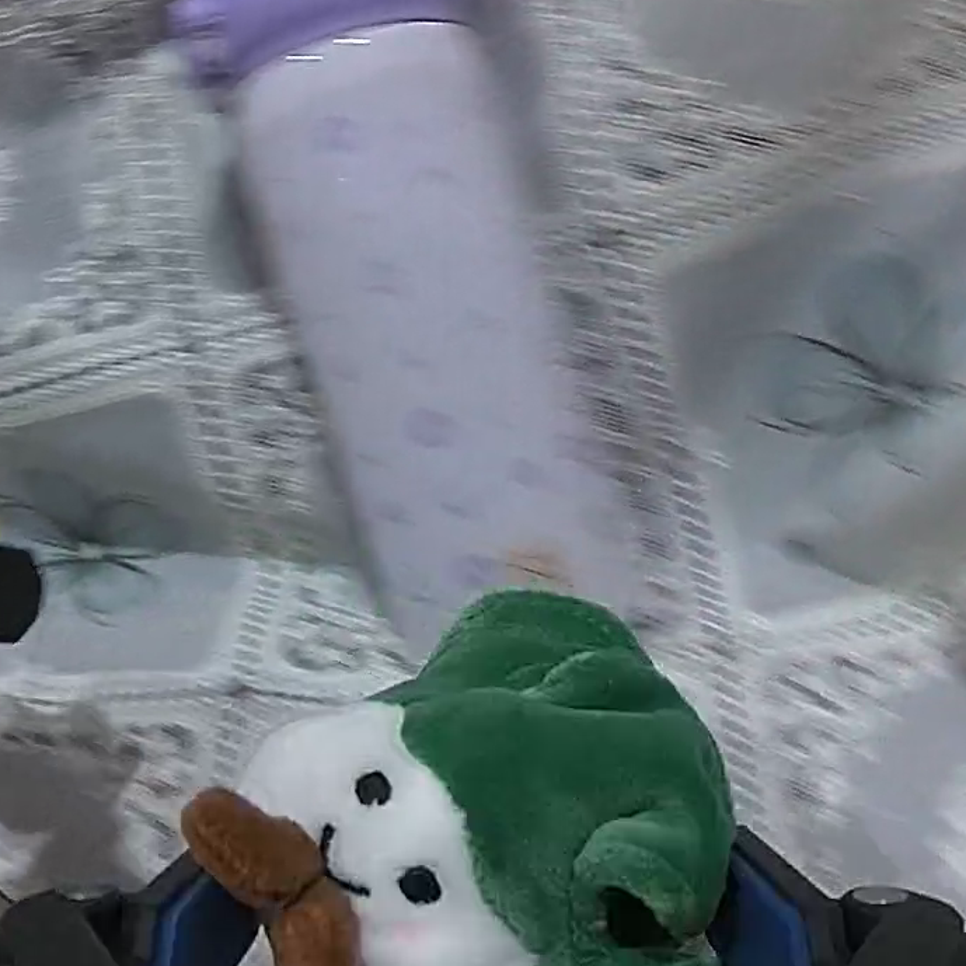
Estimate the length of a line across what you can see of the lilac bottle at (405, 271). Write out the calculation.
Physical size ≈ 5.9 cm
Edges: (290, 312), (531, 228)
Size in pixels = √((531 - 290)² + (312 - 228)²) = 255 px
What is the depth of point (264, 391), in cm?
27.5
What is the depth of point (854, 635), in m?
0.24
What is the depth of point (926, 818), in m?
0.21
